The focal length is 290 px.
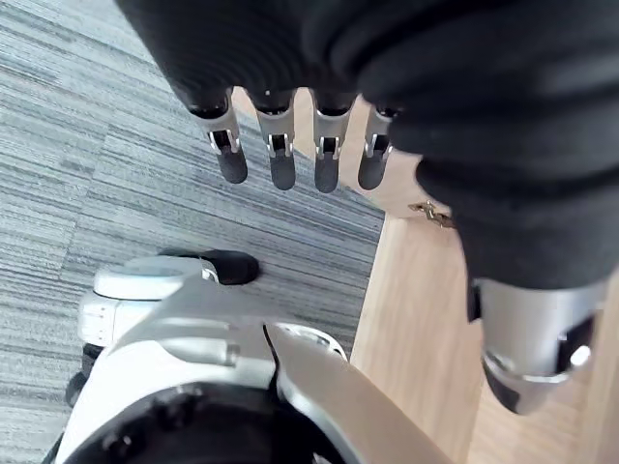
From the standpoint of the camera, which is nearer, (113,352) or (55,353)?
(113,352)

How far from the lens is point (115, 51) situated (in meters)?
0.525

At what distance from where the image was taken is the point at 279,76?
70 mm

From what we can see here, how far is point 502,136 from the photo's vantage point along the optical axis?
0.041 m

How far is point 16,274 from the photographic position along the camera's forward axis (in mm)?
471

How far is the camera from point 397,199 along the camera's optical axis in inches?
23.27

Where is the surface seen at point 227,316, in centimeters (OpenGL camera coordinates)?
(-3.5, -3.0, -11.6)

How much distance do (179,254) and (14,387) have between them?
322 mm

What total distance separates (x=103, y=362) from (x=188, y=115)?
0.579m

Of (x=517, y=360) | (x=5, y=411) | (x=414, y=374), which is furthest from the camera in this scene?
(x=414, y=374)

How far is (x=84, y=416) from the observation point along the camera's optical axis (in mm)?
81

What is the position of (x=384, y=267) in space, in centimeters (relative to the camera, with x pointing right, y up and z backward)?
(15.6, -6.5, -69.2)

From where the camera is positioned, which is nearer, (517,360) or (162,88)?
(517,360)

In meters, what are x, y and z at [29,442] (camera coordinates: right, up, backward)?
(-0.473, -0.333, -0.471)

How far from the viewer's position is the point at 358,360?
0.677 metres

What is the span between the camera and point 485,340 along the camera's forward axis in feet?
0.226

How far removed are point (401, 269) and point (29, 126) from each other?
73.8 cm

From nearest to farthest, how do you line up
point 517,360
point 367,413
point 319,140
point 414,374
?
point 517,360, point 367,413, point 319,140, point 414,374

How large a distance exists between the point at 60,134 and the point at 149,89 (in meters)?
0.166

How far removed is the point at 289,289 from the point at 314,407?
579 millimetres

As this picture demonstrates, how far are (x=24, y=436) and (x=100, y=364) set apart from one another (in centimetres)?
62.0

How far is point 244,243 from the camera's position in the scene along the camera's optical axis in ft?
2.005
